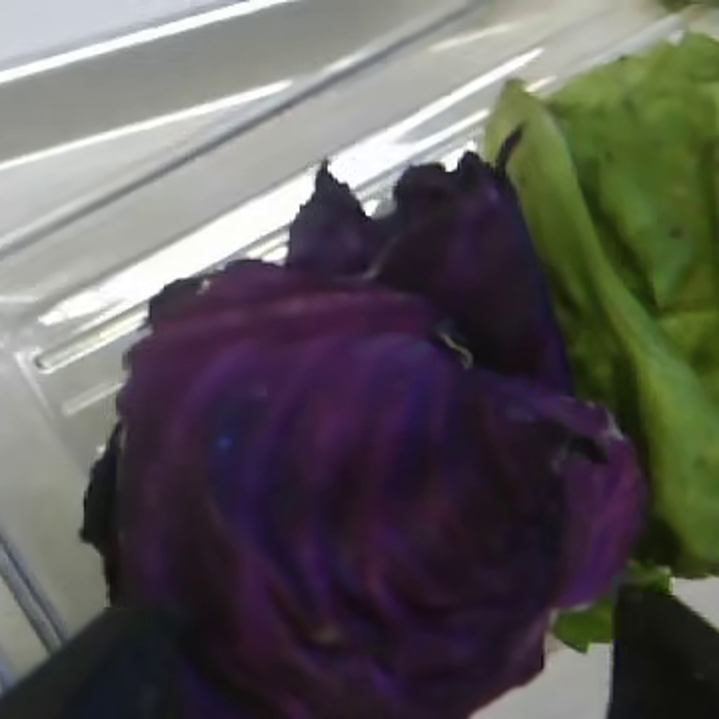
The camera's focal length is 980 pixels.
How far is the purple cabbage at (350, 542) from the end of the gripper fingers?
5.1cm
